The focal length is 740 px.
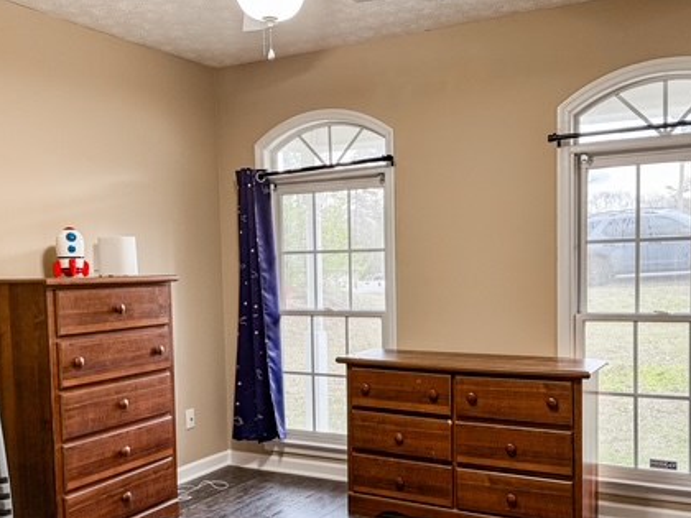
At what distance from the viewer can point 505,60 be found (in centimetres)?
393

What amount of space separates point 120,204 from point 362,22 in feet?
5.43

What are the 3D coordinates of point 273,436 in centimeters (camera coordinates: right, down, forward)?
(-45, 111, 453)

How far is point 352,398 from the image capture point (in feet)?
12.5

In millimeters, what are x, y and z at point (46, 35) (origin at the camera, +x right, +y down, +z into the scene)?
(-1496, -1115, 3807)

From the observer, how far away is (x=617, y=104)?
12.1 feet

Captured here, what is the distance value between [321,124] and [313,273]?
920 mm

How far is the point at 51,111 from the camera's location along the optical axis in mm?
3823

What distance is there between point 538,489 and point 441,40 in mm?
2417

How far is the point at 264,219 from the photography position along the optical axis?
457cm

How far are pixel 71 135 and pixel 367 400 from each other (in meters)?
2.07

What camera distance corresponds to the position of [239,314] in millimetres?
4671

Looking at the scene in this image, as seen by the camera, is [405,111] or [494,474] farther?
[405,111]

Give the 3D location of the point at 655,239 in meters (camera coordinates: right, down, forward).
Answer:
(1.51, -0.09, 3.56)

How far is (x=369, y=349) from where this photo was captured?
4376mm

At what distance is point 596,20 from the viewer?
12.1ft

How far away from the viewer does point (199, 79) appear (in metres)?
4.76

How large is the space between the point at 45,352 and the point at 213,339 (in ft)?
5.47

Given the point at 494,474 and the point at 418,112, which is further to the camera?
the point at 418,112

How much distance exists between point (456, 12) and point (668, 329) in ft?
6.30

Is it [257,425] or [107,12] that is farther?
[257,425]
